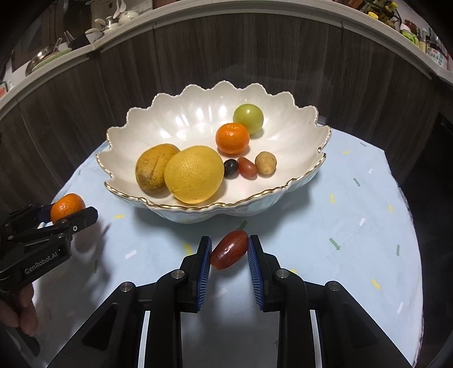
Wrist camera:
Prompt: Looking at the picture, what's the actual width of the lemon seen at (194, 173)?
Response: Approximately 5.6 centimeters.

Prompt: Is the pale blue speckled cloth farther from the camera than the white scalloped bowl, or is it the other way around?
Response: It would be the white scalloped bowl.

Prompt: Which one's nearer, the green fruit seen at (249, 115) or the lemon seen at (194, 173)?
Response: That would be the lemon.

